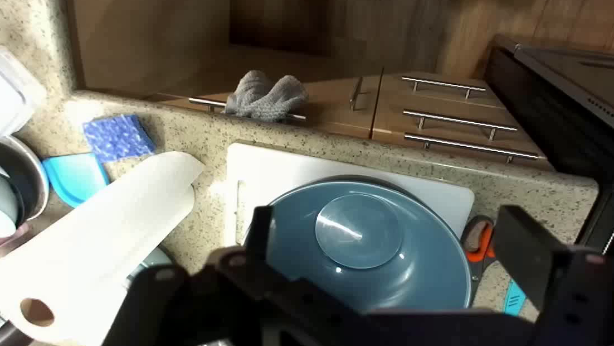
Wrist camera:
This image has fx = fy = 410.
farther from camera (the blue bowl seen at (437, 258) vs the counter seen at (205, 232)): The counter.
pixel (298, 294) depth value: 9 cm.
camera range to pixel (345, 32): 131 cm.
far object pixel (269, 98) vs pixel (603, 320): Pixel (269, 98).
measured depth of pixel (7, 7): 60 cm.
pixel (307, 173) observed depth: 61 cm.
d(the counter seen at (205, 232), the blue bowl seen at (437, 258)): 38 cm.
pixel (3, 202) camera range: 64 cm.
